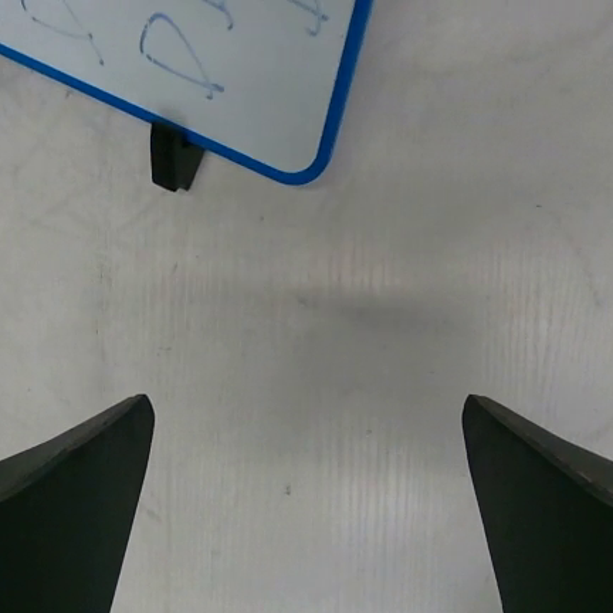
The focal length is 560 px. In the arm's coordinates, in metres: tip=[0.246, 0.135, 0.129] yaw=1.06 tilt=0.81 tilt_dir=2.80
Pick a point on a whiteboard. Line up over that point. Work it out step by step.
Whiteboard: pixel (250, 74)
Where the gripper would land: (354, 362)
Error right in the image ≈ -0.034 m
Error up in the image ≈ 0.118 m
Image right, in the arm's axes = (cos(yaw), sin(yaw)) = (cos(1.06), sin(1.06)) = (0.489, 0.872)
Image up, in the arm's axes = (-sin(yaw), cos(yaw)) = (-0.872, 0.489)
Move = error right · image right + error up · image up = -0.034 · (0.489, 0.872) + 0.118 · (-0.872, 0.489) = (-0.120, 0.028) m
Target = tip + move = (0.246, 0.135) + (-0.120, 0.028) = (0.126, 0.163) m
Length of the move = √((-0.120)² + 0.028²) = 0.123 m
Lined up before moving (within 0.02 m)? 0.123 ≥ 0.02, so no
